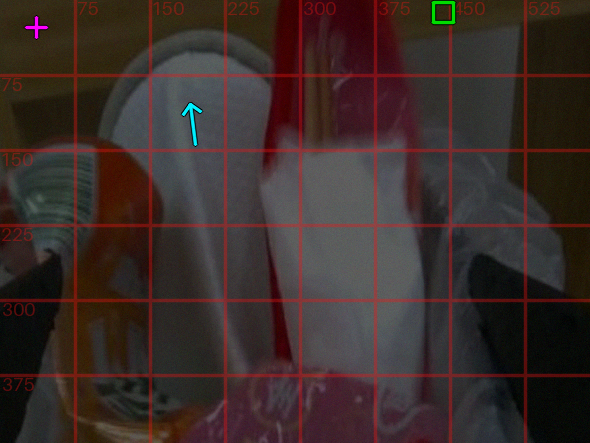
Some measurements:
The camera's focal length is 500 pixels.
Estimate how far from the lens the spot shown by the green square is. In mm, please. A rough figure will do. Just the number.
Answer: 333
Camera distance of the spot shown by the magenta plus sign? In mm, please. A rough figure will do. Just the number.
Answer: 307
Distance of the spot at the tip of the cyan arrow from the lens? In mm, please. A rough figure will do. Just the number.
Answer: 162
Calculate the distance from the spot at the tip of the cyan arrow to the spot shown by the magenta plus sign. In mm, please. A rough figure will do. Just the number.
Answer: 207
